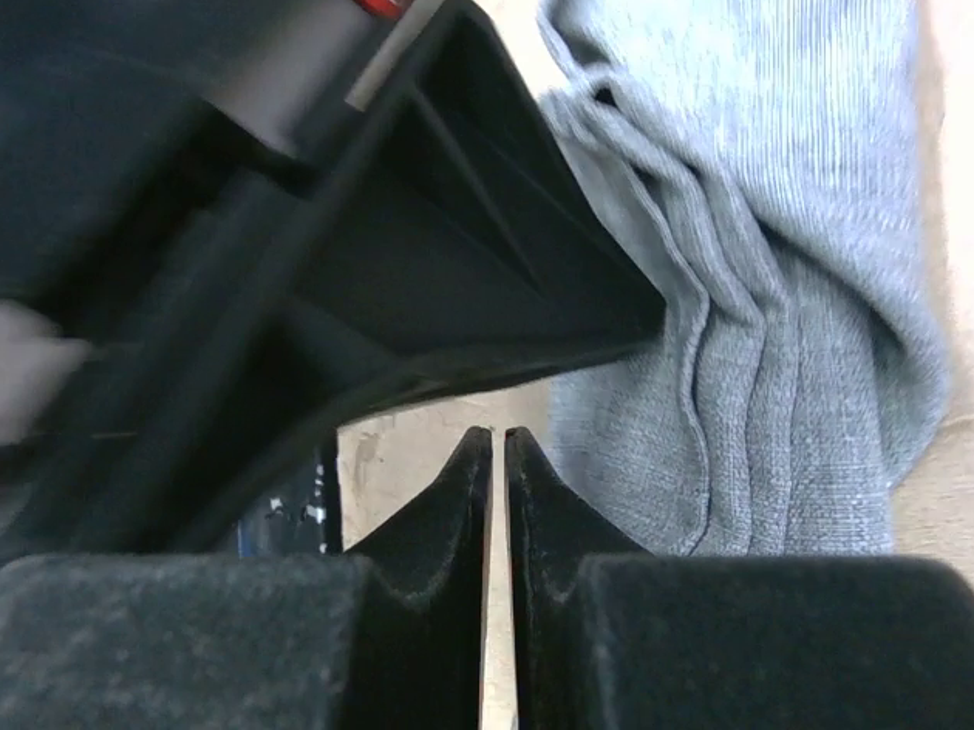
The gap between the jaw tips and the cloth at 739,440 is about 5.2 cm.
